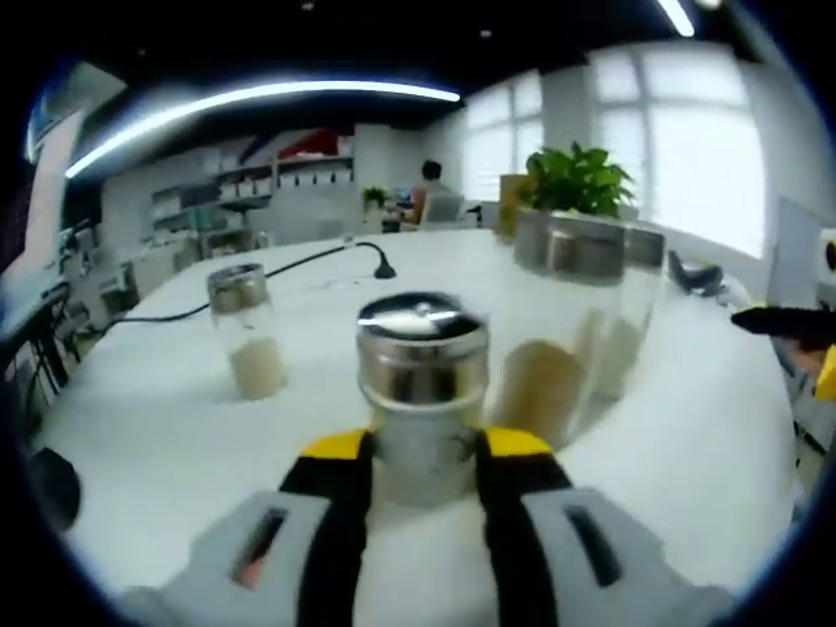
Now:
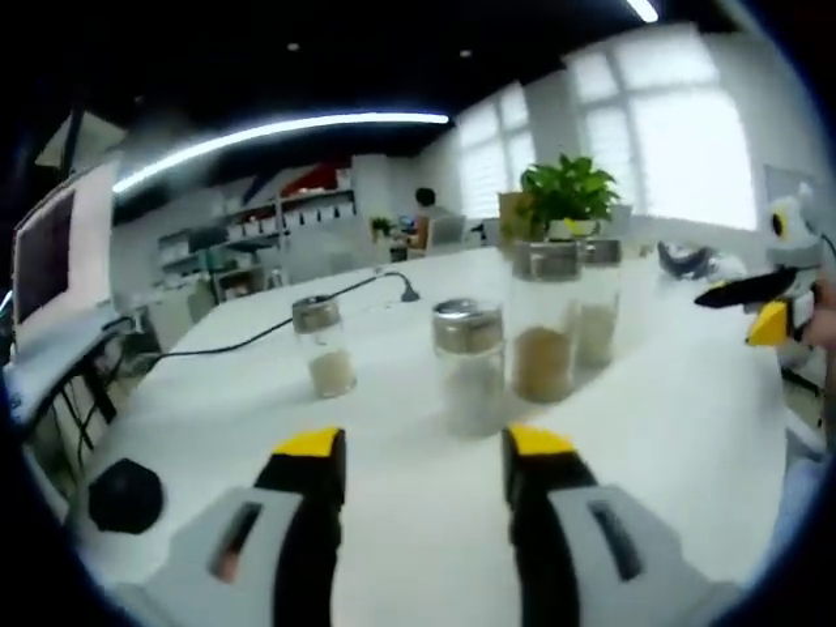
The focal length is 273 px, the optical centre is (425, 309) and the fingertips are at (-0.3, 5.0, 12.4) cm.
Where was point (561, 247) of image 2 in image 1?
[597, 226]
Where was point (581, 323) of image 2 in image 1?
[602, 339]
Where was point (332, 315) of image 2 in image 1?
[257, 292]
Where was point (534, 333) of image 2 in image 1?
[536, 349]
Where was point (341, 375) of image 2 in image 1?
[267, 371]
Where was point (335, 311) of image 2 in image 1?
[260, 287]
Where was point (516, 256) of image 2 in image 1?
[524, 236]
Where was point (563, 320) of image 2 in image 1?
[579, 334]
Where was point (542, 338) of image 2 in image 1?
[547, 356]
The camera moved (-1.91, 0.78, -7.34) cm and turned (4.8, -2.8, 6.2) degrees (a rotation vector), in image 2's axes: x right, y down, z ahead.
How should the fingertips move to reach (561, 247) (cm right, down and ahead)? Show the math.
Match in image 1: (597, 226)
Lens distortion: too large to triangulate
Estimated depth: about 16.0 cm
Right of the camera: about 8.9 cm
Down from the camera: about -4.1 cm
From the fingertips = (right, down, depth) - fingertips = (8.9, -4.1, 16.0) - (-0.3, 5.0, 12.4) = (9.2, -9.1, 3.6) cm
Would the fingertips close on that exact spot? no
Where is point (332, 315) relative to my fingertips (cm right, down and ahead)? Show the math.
Match in image 1: (257, 292)
Lens distortion: too large to triangulate
Estimated depth: about 22.6 cm
Right of the camera: about -8.0 cm
Down from the camera: about 0.5 cm
From the fingertips = (right, down, depth) - fingertips = (-8.0, 0.5, 22.6) - (-0.3, 5.0, 12.4) = (-7.7, -4.5, 10.2) cm
Would the fingertips close on that exact spot? no
